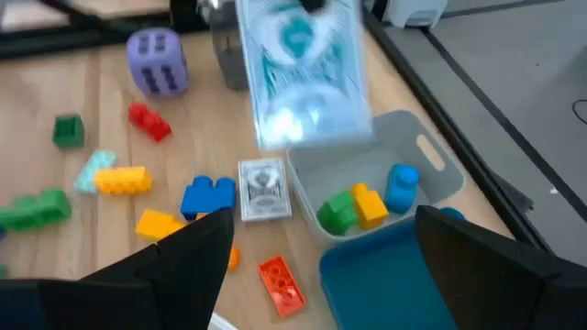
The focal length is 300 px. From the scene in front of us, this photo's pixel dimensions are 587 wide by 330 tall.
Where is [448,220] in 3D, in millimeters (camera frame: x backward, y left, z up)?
(-88, -46, -16)

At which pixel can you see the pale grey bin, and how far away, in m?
(385, 174), 0.447 m

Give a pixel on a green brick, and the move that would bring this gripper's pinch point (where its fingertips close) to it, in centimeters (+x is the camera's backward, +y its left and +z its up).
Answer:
(338, 211), offset (-23.4, -4.1, -3.3)

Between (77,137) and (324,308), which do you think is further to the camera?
(77,137)

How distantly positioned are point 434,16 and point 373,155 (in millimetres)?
2032

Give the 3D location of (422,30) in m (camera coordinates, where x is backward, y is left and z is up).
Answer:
(-2.091, -0.907, 0.967)

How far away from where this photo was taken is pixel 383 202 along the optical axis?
0.41m

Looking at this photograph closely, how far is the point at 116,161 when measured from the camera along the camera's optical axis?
43.8 centimetres

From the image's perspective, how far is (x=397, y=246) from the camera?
0.39 meters

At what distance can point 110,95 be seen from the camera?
0.51m

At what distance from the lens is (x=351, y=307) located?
0.35 meters

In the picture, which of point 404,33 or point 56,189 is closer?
point 56,189

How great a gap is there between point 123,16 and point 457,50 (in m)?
2.07

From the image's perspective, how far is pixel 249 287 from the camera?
0.36 meters

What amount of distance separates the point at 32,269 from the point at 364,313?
15.82 inches

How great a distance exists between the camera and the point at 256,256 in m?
0.38

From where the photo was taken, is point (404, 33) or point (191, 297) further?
point (404, 33)

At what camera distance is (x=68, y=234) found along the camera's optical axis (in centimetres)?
37.9

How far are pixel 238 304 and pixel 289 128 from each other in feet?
0.87
